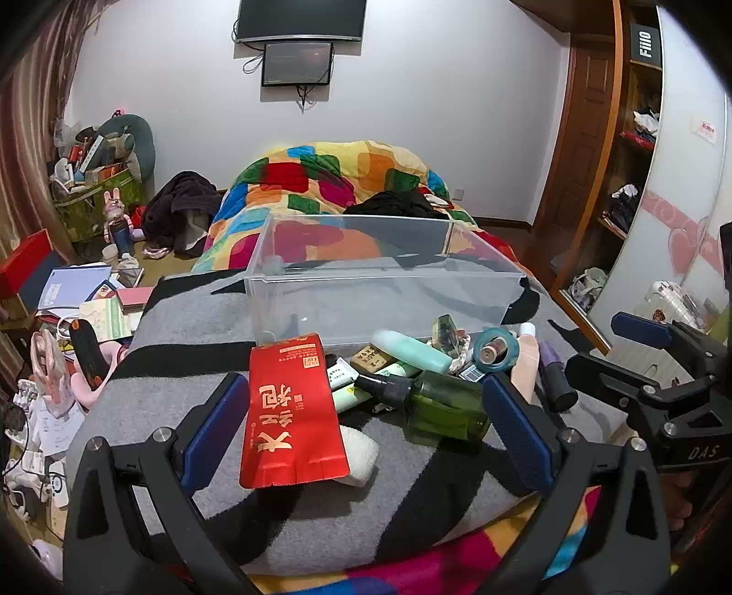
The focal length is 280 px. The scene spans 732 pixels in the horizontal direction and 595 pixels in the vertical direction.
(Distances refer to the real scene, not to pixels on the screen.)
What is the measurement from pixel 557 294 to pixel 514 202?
1176 millimetres

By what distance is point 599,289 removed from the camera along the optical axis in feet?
3.765

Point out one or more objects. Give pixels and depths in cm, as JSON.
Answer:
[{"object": "red packet", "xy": [293, 412], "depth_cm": 14.3}, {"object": "green bottle", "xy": [445, 408], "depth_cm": 15.8}]

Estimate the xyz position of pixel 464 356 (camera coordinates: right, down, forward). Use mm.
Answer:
(82, 51, 223)

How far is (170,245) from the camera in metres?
0.823

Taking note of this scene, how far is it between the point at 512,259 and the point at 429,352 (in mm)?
658

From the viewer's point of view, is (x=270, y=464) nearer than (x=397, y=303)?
Yes

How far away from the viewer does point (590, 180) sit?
58.86 inches

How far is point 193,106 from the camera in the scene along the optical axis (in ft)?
3.856

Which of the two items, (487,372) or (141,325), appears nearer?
(487,372)

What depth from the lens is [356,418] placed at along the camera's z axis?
0.185 m

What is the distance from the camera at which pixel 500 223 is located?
2274 millimetres

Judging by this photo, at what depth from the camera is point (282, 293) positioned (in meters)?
0.204

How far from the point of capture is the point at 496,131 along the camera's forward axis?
1.720 meters

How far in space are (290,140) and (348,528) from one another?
184.1 cm

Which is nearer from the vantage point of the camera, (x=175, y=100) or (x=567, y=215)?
(x=175, y=100)

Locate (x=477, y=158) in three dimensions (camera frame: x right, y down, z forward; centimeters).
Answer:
(84.9, -105.4, 185.6)

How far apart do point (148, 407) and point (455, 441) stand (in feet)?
0.761
